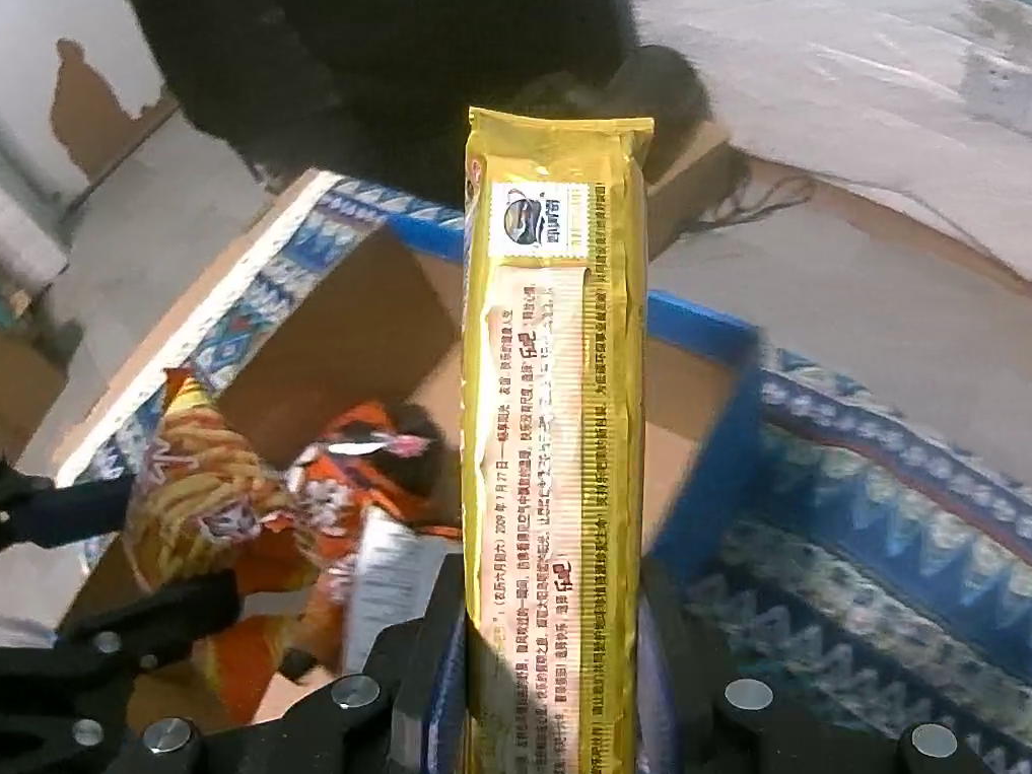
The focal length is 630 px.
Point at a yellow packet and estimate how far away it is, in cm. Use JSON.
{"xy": [551, 474], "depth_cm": 9.7}
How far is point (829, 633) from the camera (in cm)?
24.8
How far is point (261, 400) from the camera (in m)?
0.30
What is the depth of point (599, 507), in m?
0.10
